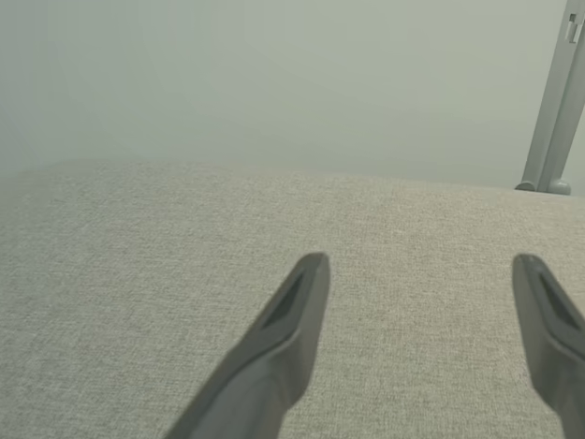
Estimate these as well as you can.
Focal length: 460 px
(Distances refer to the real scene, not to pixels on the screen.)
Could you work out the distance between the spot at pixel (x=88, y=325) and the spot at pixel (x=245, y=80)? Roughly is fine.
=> 53 centimeters
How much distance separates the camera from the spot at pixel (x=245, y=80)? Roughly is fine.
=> 73 centimeters
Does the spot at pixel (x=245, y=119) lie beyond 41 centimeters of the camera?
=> yes
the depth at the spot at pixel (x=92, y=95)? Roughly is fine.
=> 79 centimeters
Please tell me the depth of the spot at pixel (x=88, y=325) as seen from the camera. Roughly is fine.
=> 27 centimeters
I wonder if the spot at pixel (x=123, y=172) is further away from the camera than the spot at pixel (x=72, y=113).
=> no
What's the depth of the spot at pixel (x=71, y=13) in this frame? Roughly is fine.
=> 73 centimeters
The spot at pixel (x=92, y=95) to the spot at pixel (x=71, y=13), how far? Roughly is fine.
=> 12 centimeters
